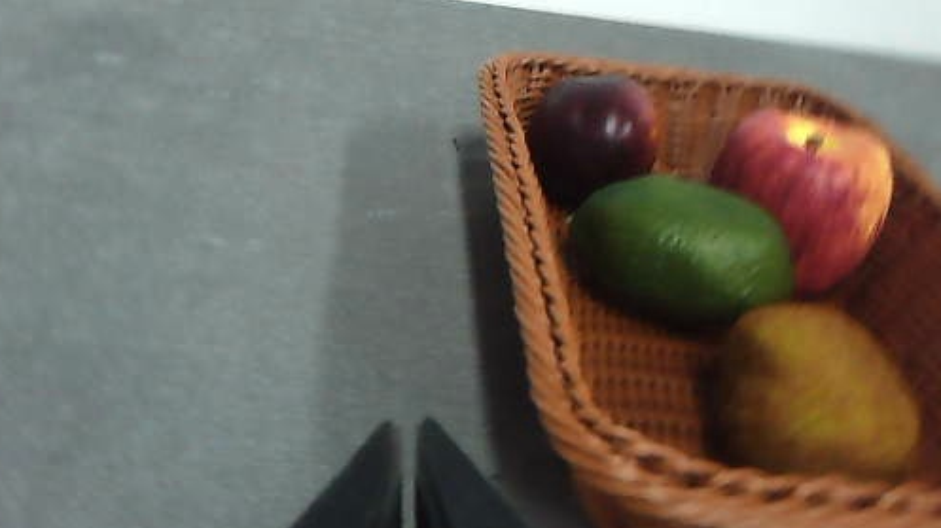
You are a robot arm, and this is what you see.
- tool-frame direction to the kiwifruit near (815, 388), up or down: Down
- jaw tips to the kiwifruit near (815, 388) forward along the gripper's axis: 12.0 centimetres
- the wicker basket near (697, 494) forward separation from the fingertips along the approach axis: 6.4 centimetres
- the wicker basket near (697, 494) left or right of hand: Right
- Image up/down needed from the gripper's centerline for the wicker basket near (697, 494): Down
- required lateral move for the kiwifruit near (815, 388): Right
